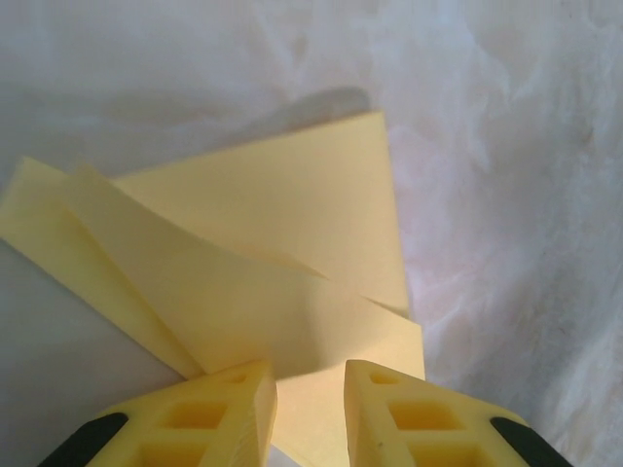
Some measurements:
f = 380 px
Question: Does pixel 303,34 appear closer to the camera than pixel 178,448 in this picture?
A: No B: Yes
Answer: A: No

Question: how about pixel 160,133, is it farther than 42 mm from the camera
A: No B: Yes
Answer: B: Yes

Question: Let me know how far beyond pixel 448,112 pixel 568,112 sits along the viewing direction.
A: 44 mm B: 28 mm
Answer: A: 44 mm

Question: If you stretched a string from pixel 160,133 straight to pixel 178,448, how long would it be?
A: 159 mm B: 92 mm C: 53 mm
Answer: C: 53 mm

Question: Please report the distance between the lens and pixel 221,18.
A: 72 mm B: 107 mm C: 49 mm
Answer: A: 72 mm

Question: What's the camera depth reading for pixel 383,116?
A: 99 mm B: 191 mm
Answer: A: 99 mm

